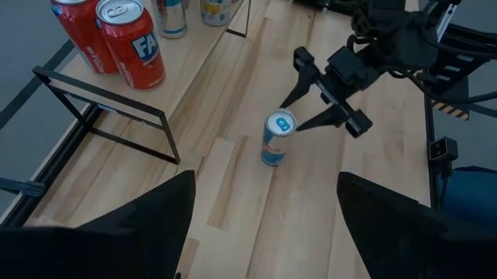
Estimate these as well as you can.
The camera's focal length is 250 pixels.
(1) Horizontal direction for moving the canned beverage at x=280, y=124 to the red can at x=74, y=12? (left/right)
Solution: Left.
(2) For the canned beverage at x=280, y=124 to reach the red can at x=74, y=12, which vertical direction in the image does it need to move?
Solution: Up.
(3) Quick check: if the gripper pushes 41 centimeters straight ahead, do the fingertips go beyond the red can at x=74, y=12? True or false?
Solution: True.
